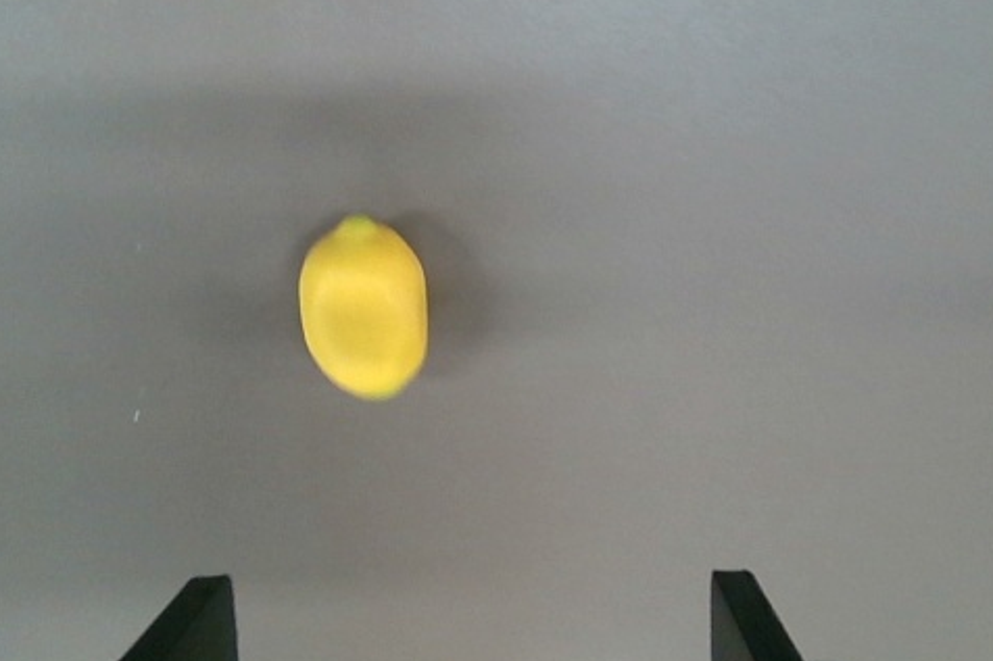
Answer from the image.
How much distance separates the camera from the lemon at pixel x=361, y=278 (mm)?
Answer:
About 374mm.
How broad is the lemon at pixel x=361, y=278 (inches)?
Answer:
About 2.3in.
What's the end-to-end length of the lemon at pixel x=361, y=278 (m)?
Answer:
About 0.089m.
